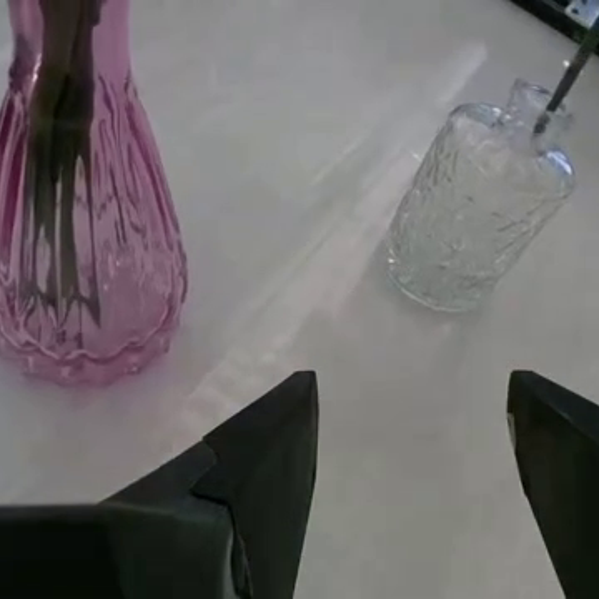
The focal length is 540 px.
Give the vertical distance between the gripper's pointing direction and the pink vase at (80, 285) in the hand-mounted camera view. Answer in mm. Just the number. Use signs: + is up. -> +2
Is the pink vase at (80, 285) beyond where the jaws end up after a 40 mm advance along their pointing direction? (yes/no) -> Yes
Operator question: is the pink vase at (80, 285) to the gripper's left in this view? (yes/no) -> Yes
